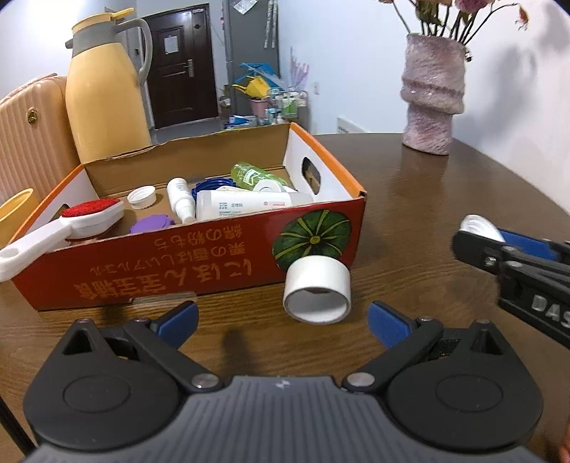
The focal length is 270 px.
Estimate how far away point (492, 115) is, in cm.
44.0
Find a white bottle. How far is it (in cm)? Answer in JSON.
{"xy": [246, 205], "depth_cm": 17.5}
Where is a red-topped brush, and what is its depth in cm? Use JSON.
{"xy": [71, 223], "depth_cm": 18.4}
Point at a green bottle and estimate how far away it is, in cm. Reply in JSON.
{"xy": [249, 175], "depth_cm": 30.7}
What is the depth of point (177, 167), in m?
0.353
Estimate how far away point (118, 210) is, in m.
0.263
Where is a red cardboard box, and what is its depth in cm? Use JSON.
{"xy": [178, 264], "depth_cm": 17.6}
